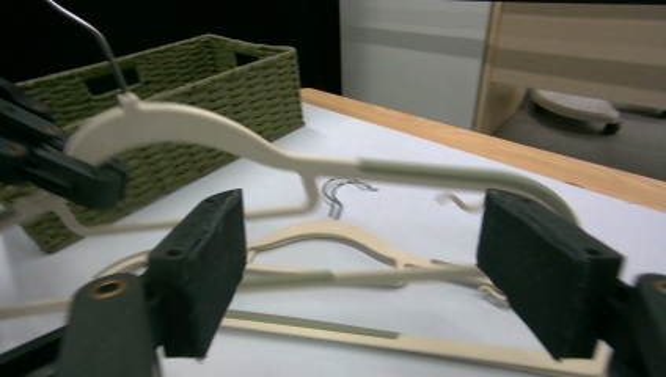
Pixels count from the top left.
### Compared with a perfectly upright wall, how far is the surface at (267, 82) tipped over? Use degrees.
1

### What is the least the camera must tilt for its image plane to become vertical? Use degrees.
35

